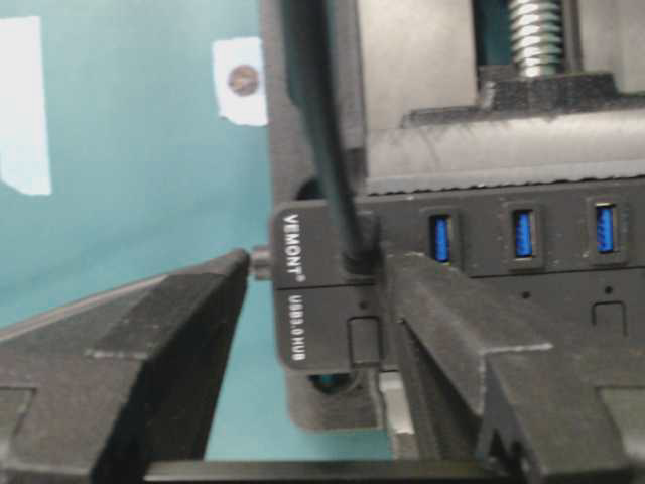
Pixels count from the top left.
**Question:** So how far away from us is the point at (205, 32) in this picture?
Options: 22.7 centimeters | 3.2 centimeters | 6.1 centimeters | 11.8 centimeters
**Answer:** 22.7 centimeters

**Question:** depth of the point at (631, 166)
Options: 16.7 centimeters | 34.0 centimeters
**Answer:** 16.7 centimeters

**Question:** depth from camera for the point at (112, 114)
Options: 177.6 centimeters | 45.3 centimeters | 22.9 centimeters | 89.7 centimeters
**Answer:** 22.9 centimeters

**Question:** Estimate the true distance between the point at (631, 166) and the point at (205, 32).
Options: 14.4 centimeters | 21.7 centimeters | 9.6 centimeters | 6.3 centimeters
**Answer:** 14.4 centimeters

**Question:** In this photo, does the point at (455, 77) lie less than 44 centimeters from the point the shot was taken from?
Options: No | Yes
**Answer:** Yes

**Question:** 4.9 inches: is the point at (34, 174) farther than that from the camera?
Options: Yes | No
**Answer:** Yes

